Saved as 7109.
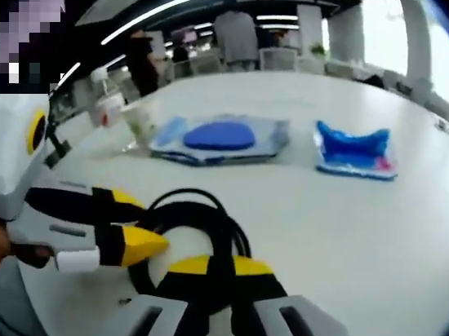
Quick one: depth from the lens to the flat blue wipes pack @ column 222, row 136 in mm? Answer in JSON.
{"result_mm": 252}

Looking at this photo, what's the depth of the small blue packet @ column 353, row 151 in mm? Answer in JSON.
{"result_mm": 184}

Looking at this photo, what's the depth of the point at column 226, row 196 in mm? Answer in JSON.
{"result_mm": 176}

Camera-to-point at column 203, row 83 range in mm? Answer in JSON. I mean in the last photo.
{"result_mm": 718}

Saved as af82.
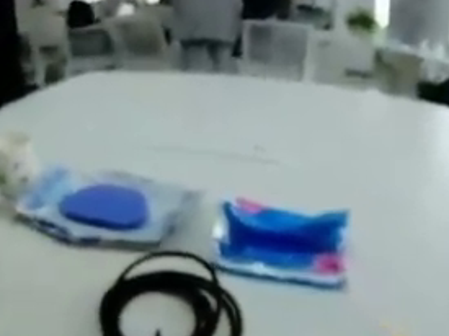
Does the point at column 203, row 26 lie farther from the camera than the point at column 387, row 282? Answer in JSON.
{"result": true}

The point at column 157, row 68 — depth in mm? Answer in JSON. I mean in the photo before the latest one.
{"result_mm": 2137}

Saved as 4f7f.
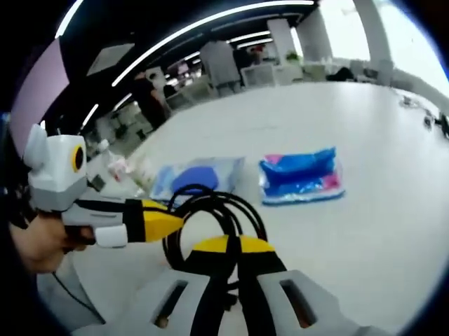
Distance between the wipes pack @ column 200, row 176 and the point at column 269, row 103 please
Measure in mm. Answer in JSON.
{"result_mm": 443}

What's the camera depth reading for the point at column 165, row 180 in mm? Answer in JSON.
{"result_mm": 322}

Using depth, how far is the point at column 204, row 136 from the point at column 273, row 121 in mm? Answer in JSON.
{"result_mm": 229}

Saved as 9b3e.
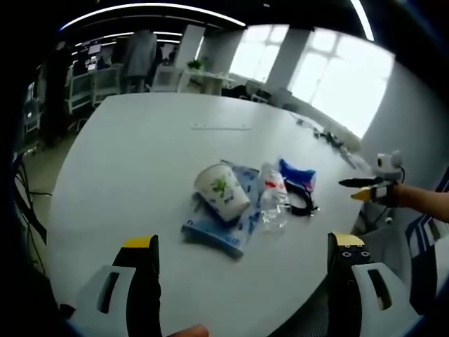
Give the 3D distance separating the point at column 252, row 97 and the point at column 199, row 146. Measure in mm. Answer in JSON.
{"result_mm": 2404}

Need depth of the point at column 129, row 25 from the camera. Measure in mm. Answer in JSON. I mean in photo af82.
{"result_mm": 2378}

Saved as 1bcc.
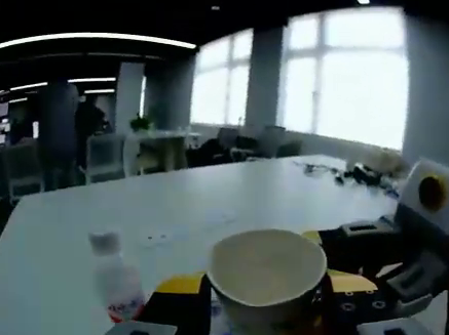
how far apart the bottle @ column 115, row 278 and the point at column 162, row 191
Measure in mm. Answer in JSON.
{"result_mm": 640}

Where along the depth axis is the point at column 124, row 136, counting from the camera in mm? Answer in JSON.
{"result_mm": 2030}

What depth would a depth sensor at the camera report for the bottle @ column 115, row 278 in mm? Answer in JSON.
{"result_mm": 170}

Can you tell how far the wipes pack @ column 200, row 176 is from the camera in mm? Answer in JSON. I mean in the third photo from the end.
{"result_mm": 296}

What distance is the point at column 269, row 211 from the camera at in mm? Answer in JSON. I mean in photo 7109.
{"result_mm": 153}

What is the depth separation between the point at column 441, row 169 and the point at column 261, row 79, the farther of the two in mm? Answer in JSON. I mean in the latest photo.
{"result_mm": 3006}

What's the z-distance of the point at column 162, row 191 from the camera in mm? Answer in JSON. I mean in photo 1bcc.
{"result_mm": 796}

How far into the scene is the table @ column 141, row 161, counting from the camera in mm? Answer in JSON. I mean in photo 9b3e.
{"result_mm": 298}

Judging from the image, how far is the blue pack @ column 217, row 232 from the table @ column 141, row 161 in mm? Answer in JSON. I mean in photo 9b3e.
{"result_mm": 245}

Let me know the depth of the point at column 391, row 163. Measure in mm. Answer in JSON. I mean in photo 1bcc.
{"result_mm": 1259}

